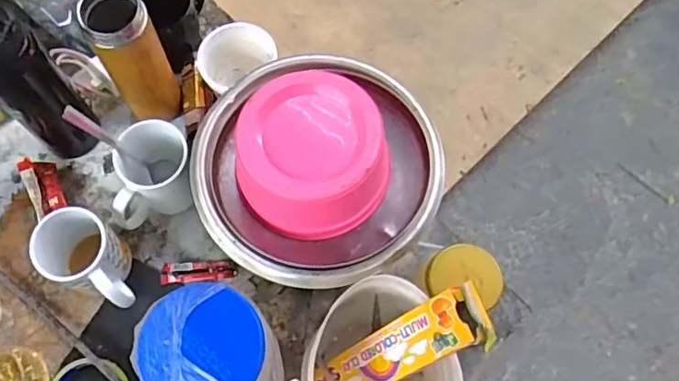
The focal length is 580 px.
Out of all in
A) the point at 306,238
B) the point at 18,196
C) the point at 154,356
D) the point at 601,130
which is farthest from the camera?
the point at 601,130

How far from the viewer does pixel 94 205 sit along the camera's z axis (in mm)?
695

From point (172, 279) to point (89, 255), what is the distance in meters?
0.11

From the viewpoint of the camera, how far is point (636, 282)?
1461 millimetres

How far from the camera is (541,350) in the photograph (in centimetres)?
141.1

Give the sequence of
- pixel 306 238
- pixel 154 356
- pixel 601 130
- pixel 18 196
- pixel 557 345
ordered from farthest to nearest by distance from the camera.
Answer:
pixel 601 130 → pixel 557 345 → pixel 18 196 → pixel 306 238 → pixel 154 356

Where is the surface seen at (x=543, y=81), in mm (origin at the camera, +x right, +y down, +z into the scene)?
(546, -293, 1610)

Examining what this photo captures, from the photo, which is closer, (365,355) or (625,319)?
(365,355)

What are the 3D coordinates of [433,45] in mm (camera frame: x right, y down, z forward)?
(256, -403, 1639)

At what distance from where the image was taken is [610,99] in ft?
5.46

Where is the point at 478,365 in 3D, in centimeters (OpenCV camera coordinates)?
(31.6, 40.4, 134.8)

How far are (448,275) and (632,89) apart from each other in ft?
4.55

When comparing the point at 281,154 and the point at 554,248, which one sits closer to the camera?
the point at 281,154

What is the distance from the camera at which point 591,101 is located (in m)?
1.65

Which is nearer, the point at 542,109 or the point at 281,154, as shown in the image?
the point at 281,154

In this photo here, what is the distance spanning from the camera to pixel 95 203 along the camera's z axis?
0.70 meters

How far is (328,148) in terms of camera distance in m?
0.55

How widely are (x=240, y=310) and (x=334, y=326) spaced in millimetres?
148

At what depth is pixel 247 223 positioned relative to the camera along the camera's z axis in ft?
1.97

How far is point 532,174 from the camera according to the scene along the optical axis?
61.53 inches

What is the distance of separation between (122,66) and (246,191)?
0.19m

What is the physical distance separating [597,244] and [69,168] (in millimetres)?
1295

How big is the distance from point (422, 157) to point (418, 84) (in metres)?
1.01
